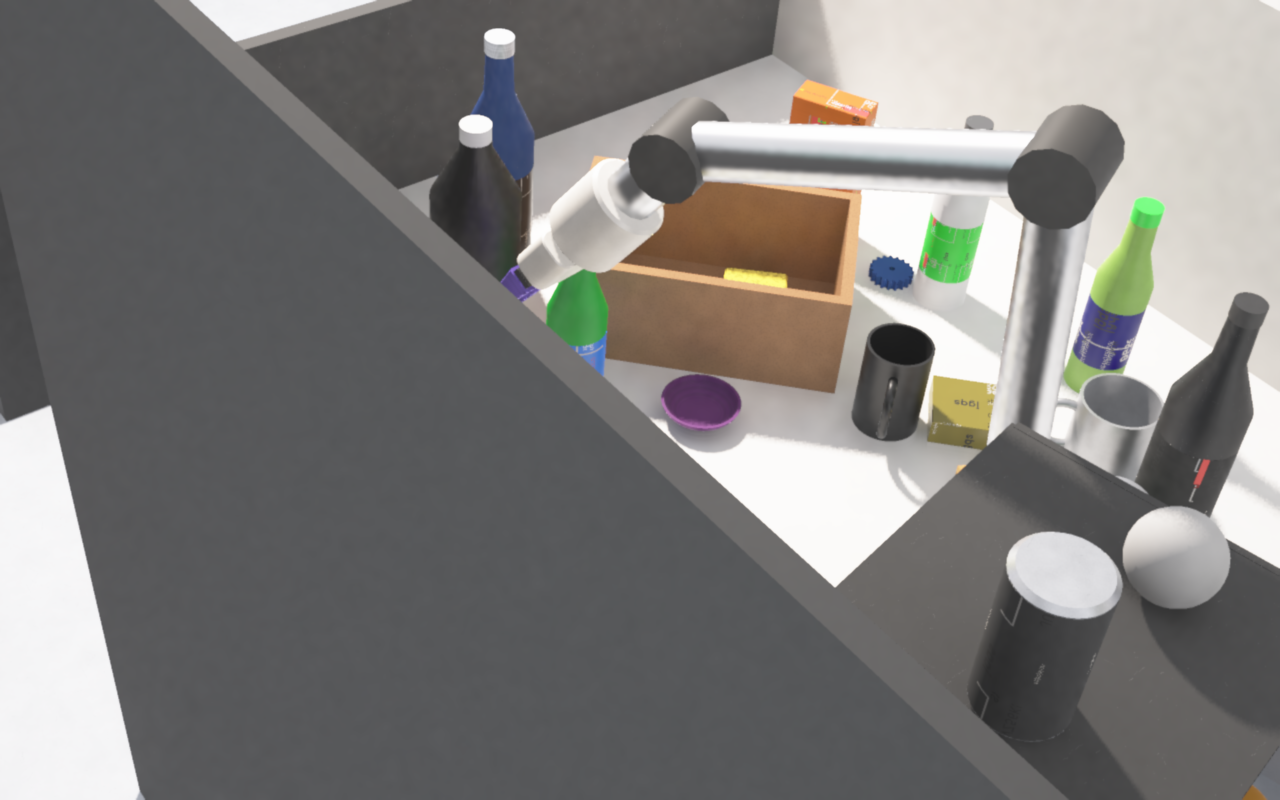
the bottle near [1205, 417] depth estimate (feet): 4.8
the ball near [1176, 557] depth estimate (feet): 3.4
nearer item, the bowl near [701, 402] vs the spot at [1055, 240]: spot at [1055, 240]
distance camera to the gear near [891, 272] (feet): 6.2
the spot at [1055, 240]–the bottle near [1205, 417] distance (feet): 1.3
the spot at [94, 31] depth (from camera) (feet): 4.0
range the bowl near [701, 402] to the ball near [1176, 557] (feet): 2.4
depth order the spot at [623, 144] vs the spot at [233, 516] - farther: spot at [623, 144]
